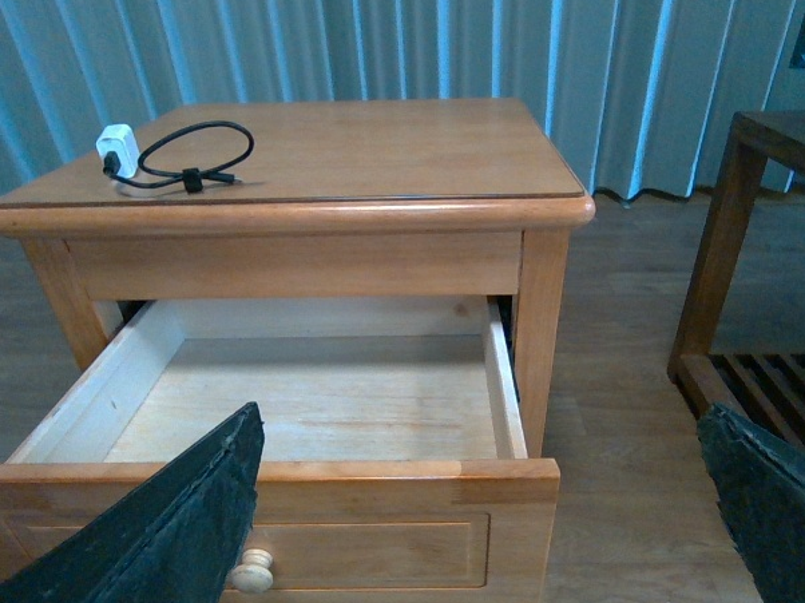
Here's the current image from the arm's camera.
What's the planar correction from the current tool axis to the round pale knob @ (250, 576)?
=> To line the gripper up with the round pale knob @ (250, 576) in its own frame, it should move 11.3 centimetres left and 22.9 centimetres down.
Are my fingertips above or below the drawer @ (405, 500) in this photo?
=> In the photo, the fingertips are above the drawer @ (405, 500).
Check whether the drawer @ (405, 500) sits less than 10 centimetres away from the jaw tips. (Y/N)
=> N
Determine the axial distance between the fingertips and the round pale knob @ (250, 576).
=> 11.0 centimetres more.
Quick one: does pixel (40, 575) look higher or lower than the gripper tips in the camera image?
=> In the camera image, pixel (40, 575) appears lower than the gripper tips.
